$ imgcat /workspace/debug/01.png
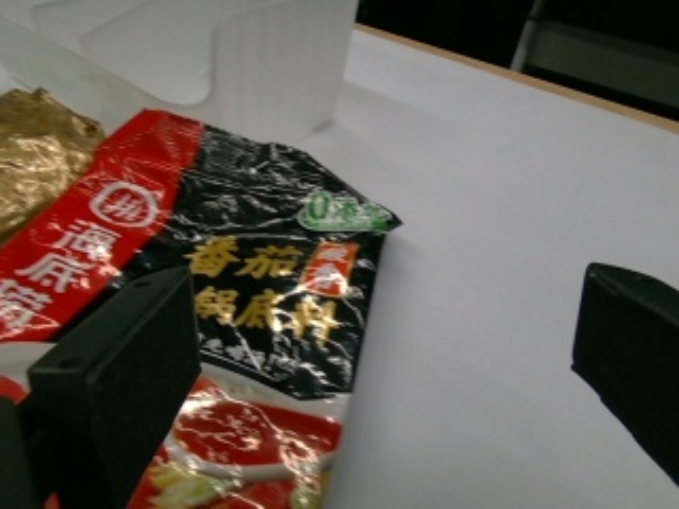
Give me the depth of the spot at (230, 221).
20.6 centimetres
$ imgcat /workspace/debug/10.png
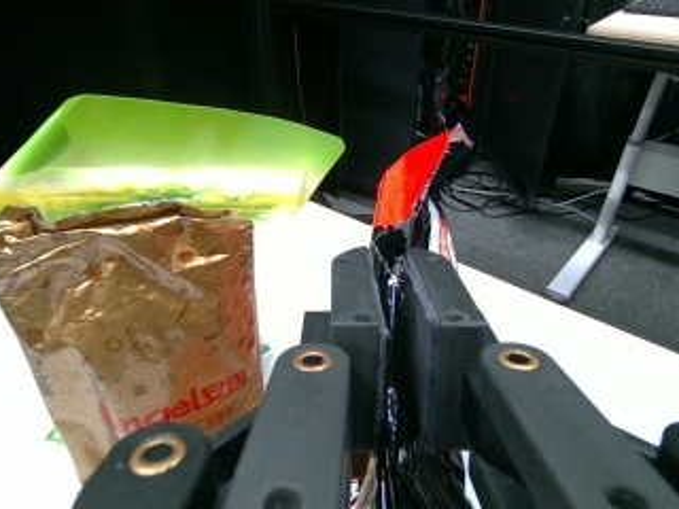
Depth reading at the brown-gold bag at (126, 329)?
16.4 centimetres
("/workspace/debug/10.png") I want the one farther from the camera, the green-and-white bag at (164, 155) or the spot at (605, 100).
the spot at (605, 100)
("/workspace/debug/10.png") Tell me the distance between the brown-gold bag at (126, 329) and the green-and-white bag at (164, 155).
8.5 centimetres
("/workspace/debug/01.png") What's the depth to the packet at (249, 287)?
17.8 centimetres
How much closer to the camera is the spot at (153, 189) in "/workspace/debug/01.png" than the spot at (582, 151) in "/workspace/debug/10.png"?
163.6 centimetres
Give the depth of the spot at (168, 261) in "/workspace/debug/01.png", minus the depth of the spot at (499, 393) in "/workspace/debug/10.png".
12.7 centimetres
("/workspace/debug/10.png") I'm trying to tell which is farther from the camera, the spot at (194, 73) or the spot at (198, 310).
the spot at (194, 73)
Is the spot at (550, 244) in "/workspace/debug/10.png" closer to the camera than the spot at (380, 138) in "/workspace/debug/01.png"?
no
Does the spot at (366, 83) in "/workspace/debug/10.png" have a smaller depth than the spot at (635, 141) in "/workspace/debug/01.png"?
no
